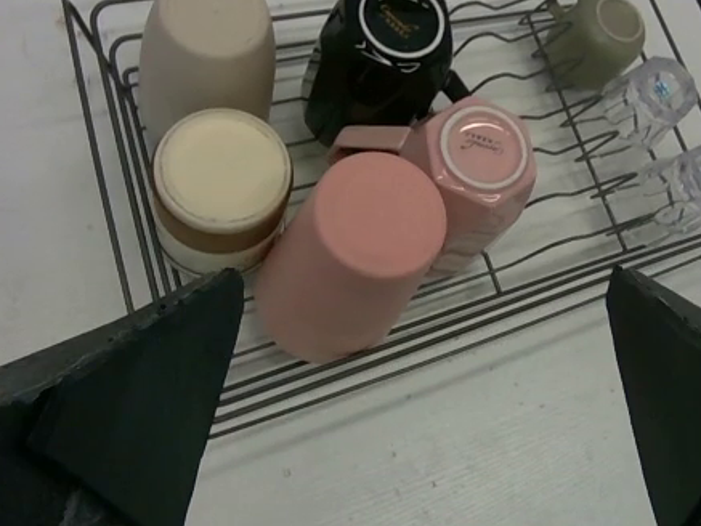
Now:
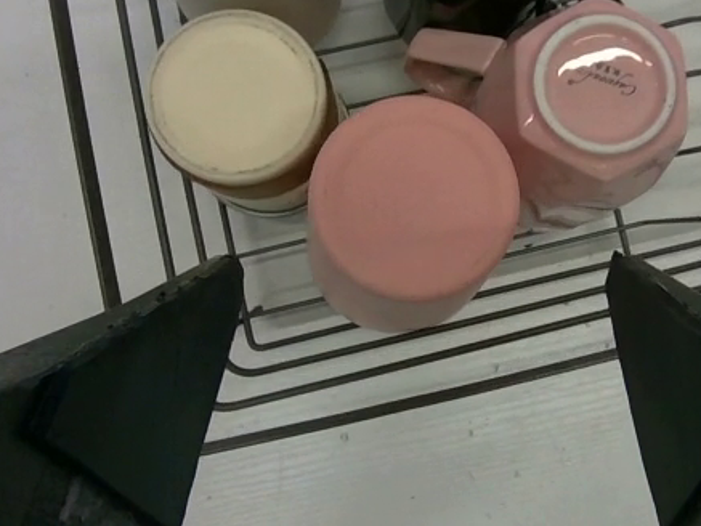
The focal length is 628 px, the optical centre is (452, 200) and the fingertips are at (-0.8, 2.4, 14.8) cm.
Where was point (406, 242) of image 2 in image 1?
[381, 240]
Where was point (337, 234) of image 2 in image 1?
[335, 236]
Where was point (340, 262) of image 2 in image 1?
[338, 254]
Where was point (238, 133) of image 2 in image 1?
[229, 194]
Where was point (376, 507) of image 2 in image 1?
out of view
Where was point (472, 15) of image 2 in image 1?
[383, 114]
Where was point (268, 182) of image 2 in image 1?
[249, 231]
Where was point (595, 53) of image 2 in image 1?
[476, 129]
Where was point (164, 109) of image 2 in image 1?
[172, 176]
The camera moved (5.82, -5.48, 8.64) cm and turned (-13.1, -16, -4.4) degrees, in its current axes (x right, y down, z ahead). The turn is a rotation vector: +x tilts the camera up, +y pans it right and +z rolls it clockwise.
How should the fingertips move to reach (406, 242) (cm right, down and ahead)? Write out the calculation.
Match in image 1: (381, 240)
Lens distortion: small
Without the rotation = (381, 240) rotated by (13.1, 16, 4.4) degrees = (561, 96)
Disparity in x = 561 - 406 = 155 px
Pixels from centre = 561 - 452 = 109 px
Depth = (focal length * move right - pixels from centre * move ahead) / disparity = (628 * 5.82 - 109 * 8.64) / 155 = (3654.96 - 941.76) / 155 = 2713.2 / 155 = 17.5 cm
Right of the camera = (x - centre x) * depth / focal length = (406 - 452) * 17.5 / 628 = -1.3 cm
Down from the camera = (y - centre y) * depth / focal length = (242 - 200) * 17.5 / 628 = 1.2 cm
Offset = (right, down, depth) - fingertips = (-1.3, 1.2, 17.5) - (-0.8, 2.4, 14.8) = (-0.5, -1.2, 2.7) cm
Between the fingers? no
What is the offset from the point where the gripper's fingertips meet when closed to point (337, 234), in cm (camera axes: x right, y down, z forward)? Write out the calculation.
Match in image 1: (335, 236)
Lens distortion: small
Without the rotation = (335, 236) rotated by (13.1, 16, 4.4) degrees = (515, 89)
Disparity in x = 515 - 337 = 178 px
Pixels from centre = 515 - 452 = 63 px
Depth = (focal length * move right - pixels from centre * move ahead) / disparity = (628 * 5.82 - 63 * 8.64) / 178 = (3654.96 - 544.32) / 178 = 3110.64 / 178 = 17.5 cm
Right of the camera = (x - centre x) * depth / focal length = (337 - 452) * 17.5 / 628 = -3.2 cm
Down from the camera = (y - centre y) * depth / focal length = (234 - 200) * 17.5 / 628 = 0.9 cm
Offset = (right, down, depth) - fingertips = (-3.2, 0.9, 17.5) - (-0.8, 2.4, 14.8) = (-2.4, -1.5, 2.7) cm
Between the fingers? no
